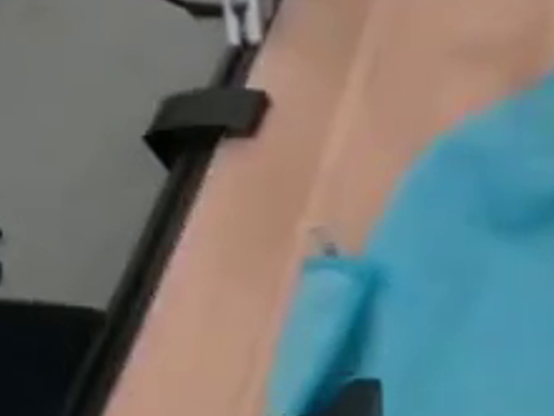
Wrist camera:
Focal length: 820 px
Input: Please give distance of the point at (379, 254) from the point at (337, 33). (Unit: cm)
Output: about 17.3 centimetres
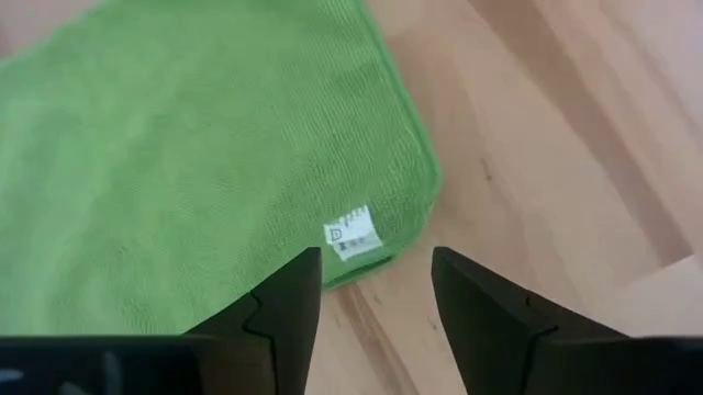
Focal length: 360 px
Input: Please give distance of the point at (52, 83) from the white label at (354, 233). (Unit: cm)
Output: about 19.8 centimetres
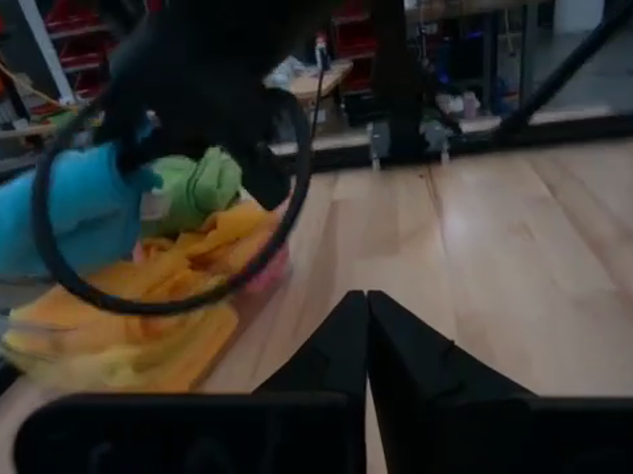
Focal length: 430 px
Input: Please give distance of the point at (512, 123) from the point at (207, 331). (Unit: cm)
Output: about 54.2 centimetres
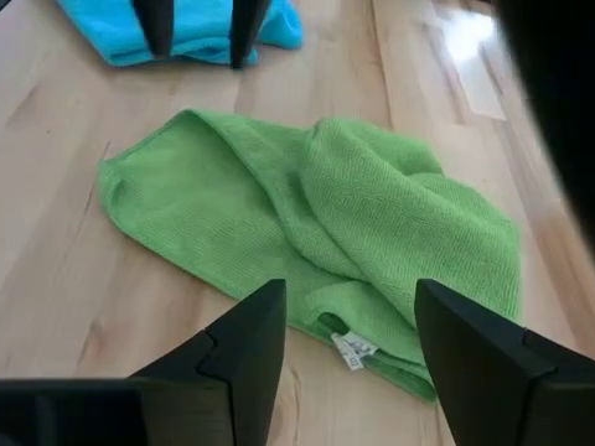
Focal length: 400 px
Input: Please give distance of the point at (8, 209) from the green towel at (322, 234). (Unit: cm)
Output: about 18.0 centimetres
